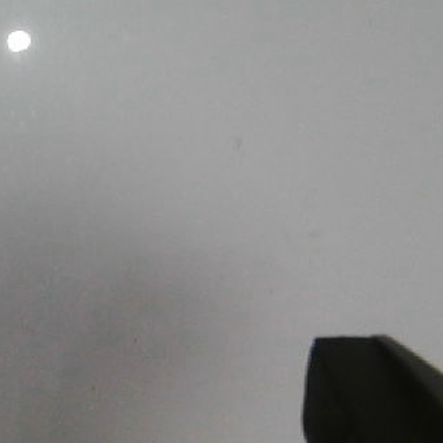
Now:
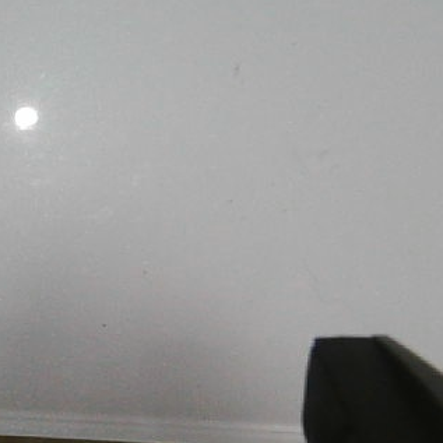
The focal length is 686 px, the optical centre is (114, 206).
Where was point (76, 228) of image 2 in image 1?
[68, 288]
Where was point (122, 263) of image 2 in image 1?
[109, 326]
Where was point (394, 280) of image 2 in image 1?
hidden
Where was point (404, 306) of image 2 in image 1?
hidden
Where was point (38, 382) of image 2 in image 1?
[26, 434]
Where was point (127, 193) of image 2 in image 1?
[118, 256]
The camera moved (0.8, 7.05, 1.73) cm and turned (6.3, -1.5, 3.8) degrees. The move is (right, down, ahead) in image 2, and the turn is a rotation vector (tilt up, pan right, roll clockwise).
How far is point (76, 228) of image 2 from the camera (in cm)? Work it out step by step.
Match in image 1: (68, 288)
Lens distortion: small
With the camera's turn undone = (68, 288) rotated by (-6.3, 1.5, -3.8) degrees = (93, 368)
Disparity in y = 368 - 228 = 140 px
Pixels from centre = 368 - 206 = 162 px
Depth = (focal length · move down - pixels from centre · move ahead) / disparity = (686 · 7.05 - 162 · 1.73) / 140 = (4836.3 - 280.26) / 140 = 4556.04 / 140 = 32.5 cm
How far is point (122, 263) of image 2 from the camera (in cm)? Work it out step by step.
Match in image 1: (109, 326)
Lens distortion: small
With the camera's turn undone = (109, 326) rotated by (-6.3, 1.5, -3.8) degrees = (138, 405)
Disparity in y = 405 - 263 = 142 px
Pixels from centre = 405 - 206 = 199 px
Depth = (focal length · move down - pixels from centre · move ahead) / disparity = (686 · 7.05 - 199 · 1.73) / 142 = (4836.3 - 344.27) / 142 = 4492.03 / 142 = 31.6 cm
